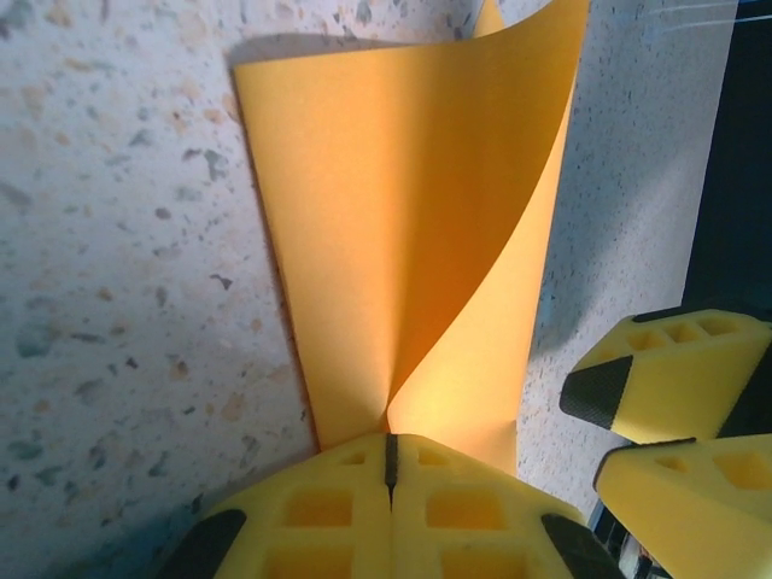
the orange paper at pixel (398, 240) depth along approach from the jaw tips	0.9 cm
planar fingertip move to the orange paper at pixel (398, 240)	Right by 0.1 cm, up by 4.3 cm
